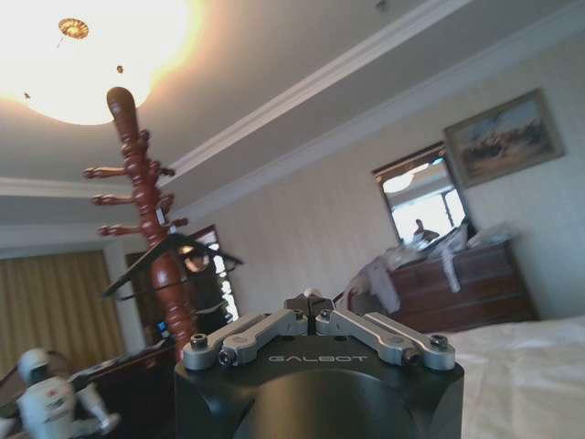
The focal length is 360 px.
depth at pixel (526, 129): 10.0 feet.
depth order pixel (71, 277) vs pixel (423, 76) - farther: Pixel (71, 277).
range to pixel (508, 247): 9.0 feet.
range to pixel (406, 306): 10.4 feet.
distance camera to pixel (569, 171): 9.6 feet.
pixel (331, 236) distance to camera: 13.3 feet.
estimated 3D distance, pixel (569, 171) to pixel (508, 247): 2.9 feet.
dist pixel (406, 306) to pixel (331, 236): 4.0 feet.
